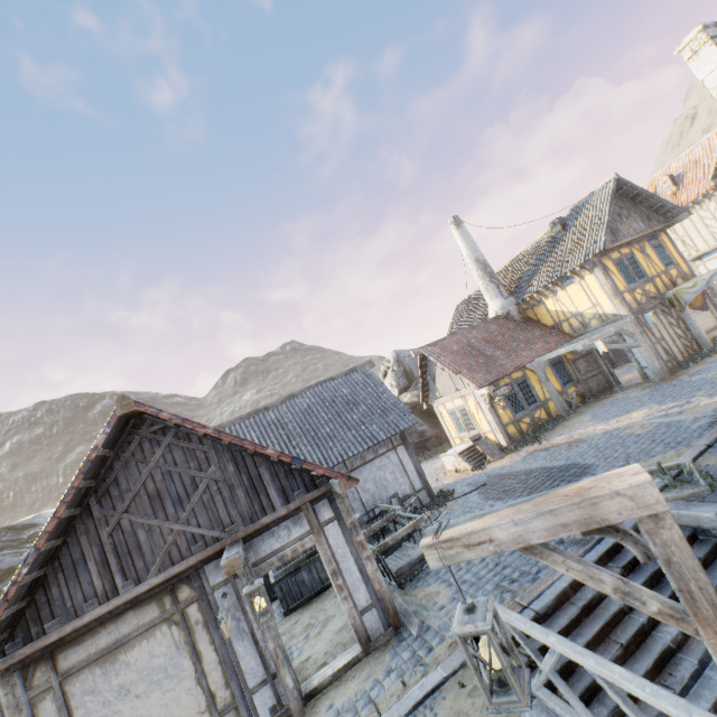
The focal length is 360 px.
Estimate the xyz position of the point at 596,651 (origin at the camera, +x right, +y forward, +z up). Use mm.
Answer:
(3494, 5262, -4300)

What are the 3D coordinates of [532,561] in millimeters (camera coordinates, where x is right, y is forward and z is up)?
(3449, 7098, -4026)

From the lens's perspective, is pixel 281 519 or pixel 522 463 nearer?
pixel 281 519

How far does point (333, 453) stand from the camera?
40.3ft

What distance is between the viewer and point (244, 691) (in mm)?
6055

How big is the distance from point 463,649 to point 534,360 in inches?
636

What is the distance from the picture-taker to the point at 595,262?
15664mm

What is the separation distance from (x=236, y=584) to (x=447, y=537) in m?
5.63

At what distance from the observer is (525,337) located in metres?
18.2

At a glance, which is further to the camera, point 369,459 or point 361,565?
point 369,459

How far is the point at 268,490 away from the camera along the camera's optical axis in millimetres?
6801

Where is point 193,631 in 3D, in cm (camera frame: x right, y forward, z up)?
(-281, 611, -465)

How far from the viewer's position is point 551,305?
719 inches

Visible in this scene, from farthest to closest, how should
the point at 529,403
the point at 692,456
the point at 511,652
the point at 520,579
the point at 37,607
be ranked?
the point at 529,403
the point at 692,456
the point at 520,579
the point at 37,607
the point at 511,652

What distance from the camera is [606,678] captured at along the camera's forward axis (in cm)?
306

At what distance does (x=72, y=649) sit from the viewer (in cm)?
562

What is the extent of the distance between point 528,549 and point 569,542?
6154 mm

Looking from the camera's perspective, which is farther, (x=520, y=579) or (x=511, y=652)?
(x=520, y=579)

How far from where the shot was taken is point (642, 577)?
5926 millimetres

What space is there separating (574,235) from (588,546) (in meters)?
15.3

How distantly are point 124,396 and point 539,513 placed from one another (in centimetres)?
629

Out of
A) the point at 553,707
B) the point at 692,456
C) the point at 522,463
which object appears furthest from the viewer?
the point at 522,463

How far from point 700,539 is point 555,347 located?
11.8 meters
